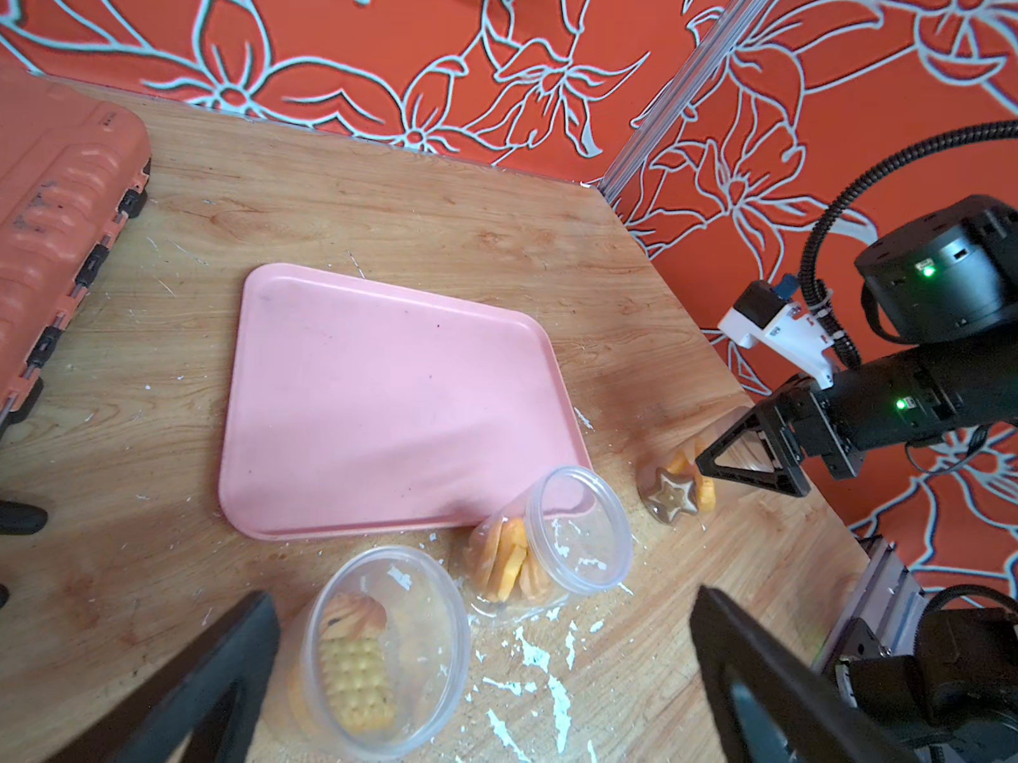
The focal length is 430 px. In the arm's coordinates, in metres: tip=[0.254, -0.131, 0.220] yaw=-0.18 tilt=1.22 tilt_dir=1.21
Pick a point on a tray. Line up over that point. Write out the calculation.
Tray: pixel (403, 414)
Going straight down, the gripper lands at: (313, 699)
Error right in the picture ~ 0.027 m
Error up in the picture ~ 0.183 m
Picture right, in the arm's axes = (cos(yaw), sin(yaw)) = (cos(-0.18), sin(-0.18)) = (0.984, -0.179)
Picture up, in the arm's axes = (-sin(yaw), cos(yaw)) = (0.179, 0.984)
Move = error right * picture right + error up * picture up = 0.027 * (0.984, -0.179) + 0.183 * (0.179, 0.984) = (0.059, 0.175) m
New position = tip + move = (0.254, -0.131) + (0.059, 0.175) = (0.313, 0.044) m
Length of the move = sqrt(0.059**2 + 0.175**2) = 0.185 m
Lined up to begin with (within 0.02 m)? 0.185 >= 0.02, so no
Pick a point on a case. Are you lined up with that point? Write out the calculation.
Case: pixel (8, 168)
Going straight down, the gripper lands at: (313, 699)
Error right in the picture ~ -0.244 m
Error up in the picture ~ 0.226 m
Picture right, in the arm's axes = (cos(yaw), sin(yaw)) = (cos(-0.18), sin(-0.18)) = (0.984, -0.179)
Picture up, in the arm's axes = (-sin(yaw), cos(yaw)) = (0.179, 0.984)
Move = error right * picture right + error up * picture up = -0.244 * (0.984, -0.179) + 0.226 * (0.179, 0.984) = (-0.200, 0.266) m
New position = tip + move = (0.254, -0.131) + (-0.200, 0.266) = (0.054, 0.135) m
Length of the move = sqrt((-0.200)**2 + 0.266**2) = 0.333 m
Lined up (within 0.02 m)? 0.333 >= 0.02, so no
